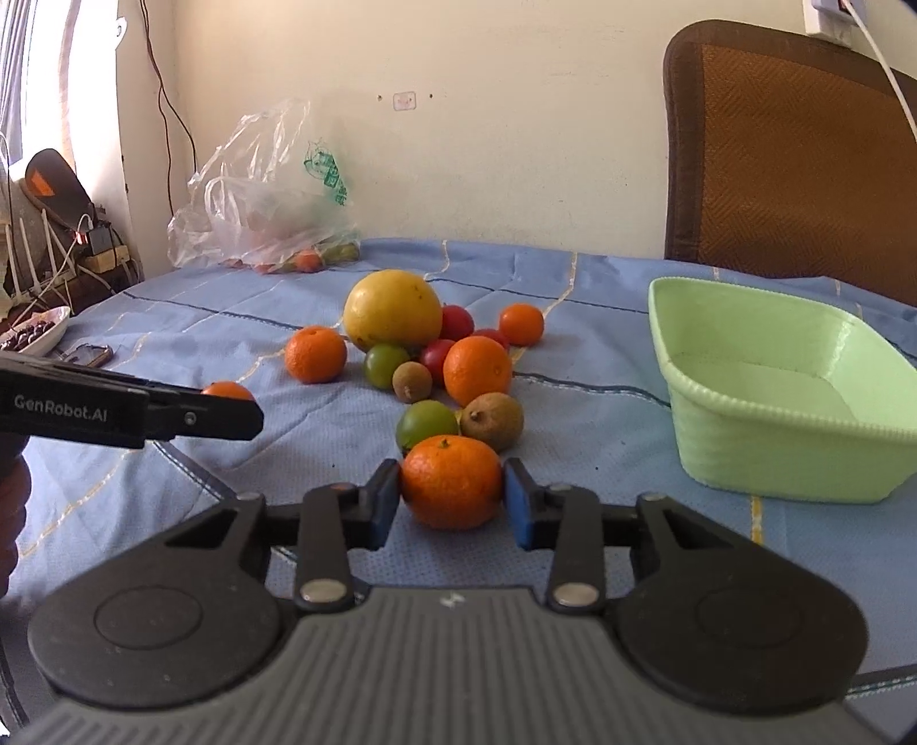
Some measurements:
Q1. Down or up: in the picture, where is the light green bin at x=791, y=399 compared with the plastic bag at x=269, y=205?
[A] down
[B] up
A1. [A]

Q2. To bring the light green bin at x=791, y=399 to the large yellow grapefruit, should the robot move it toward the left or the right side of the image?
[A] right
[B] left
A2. [B]

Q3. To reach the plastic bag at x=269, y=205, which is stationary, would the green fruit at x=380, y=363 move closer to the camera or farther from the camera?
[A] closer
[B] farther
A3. [B]

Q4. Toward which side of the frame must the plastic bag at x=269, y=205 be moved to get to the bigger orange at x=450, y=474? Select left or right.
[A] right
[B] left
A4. [A]

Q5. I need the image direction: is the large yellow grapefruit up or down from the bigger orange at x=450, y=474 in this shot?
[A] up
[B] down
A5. [A]

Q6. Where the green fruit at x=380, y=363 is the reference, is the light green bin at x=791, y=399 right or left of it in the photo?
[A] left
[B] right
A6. [B]

